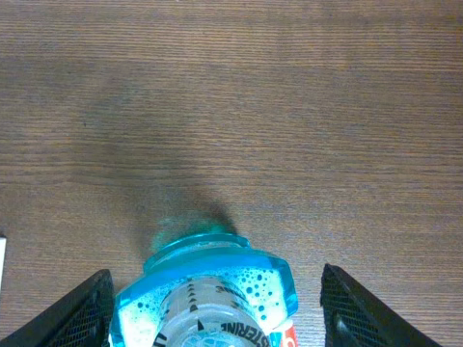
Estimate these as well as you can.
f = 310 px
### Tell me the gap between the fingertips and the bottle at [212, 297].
5 mm.

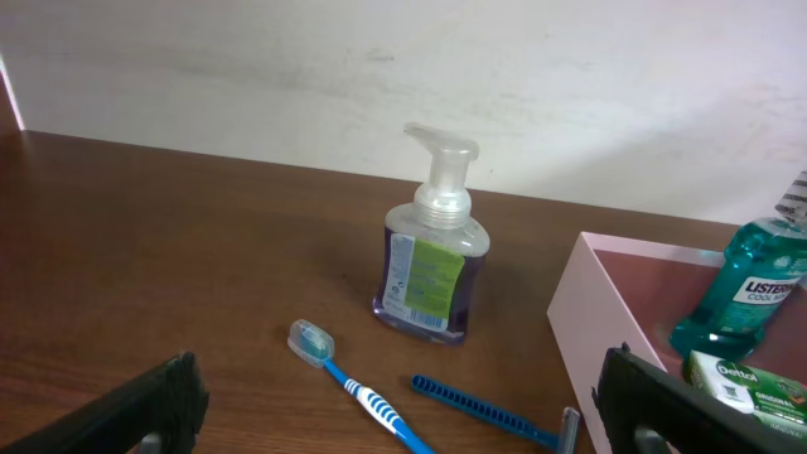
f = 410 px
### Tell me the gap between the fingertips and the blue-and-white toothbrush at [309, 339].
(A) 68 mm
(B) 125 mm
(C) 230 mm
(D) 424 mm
(C)

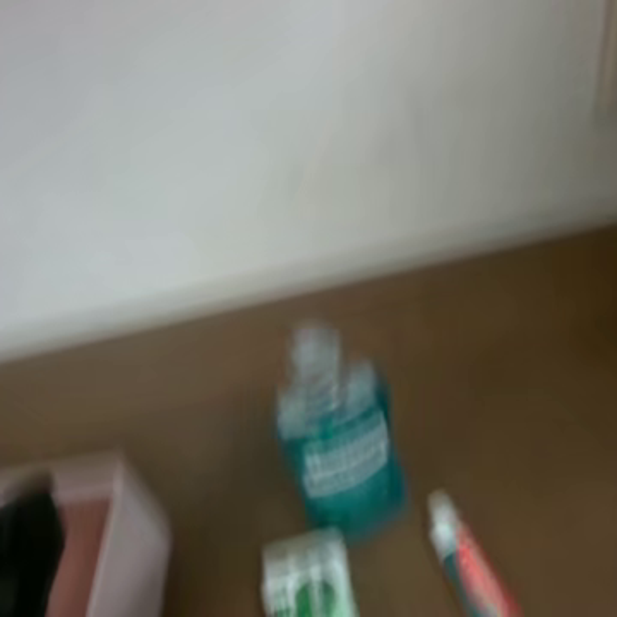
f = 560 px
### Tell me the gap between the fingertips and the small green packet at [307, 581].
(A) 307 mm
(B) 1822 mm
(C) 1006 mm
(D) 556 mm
(A)

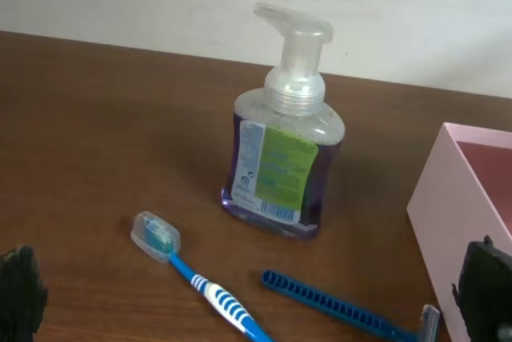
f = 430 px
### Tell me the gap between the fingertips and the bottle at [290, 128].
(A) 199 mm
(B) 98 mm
(A)

